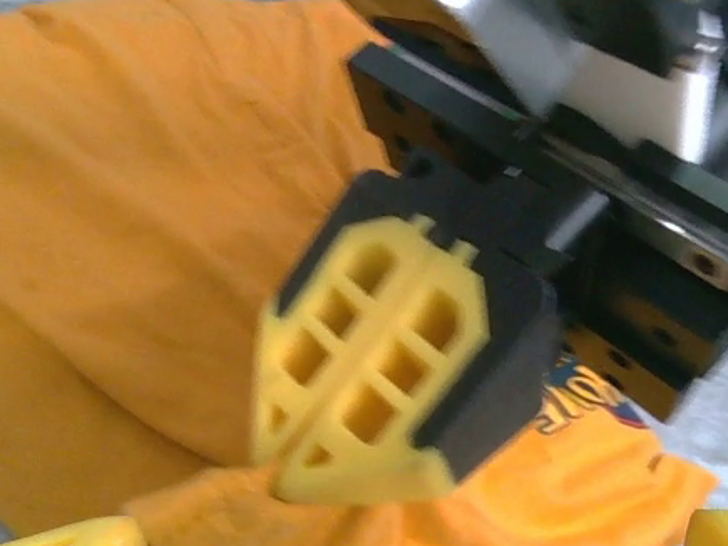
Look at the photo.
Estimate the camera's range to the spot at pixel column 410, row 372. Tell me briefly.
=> The camera is separated from the spot at pixel column 410, row 372 by 13.1 cm.
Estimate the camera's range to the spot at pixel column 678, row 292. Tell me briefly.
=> The camera is separated from the spot at pixel column 678, row 292 by 12.7 cm.
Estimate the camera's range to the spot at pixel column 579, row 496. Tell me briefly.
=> The camera is separated from the spot at pixel column 579, row 496 by 30.4 cm.
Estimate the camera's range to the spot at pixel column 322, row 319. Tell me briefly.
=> The camera is separated from the spot at pixel column 322, row 319 by 14.1 cm.
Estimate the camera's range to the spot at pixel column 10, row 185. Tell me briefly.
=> The camera is separated from the spot at pixel column 10, row 185 by 29.8 cm.
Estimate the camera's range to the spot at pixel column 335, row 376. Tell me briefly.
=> The camera is separated from the spot at pixel column 335, row 376 by 13.4 cm.
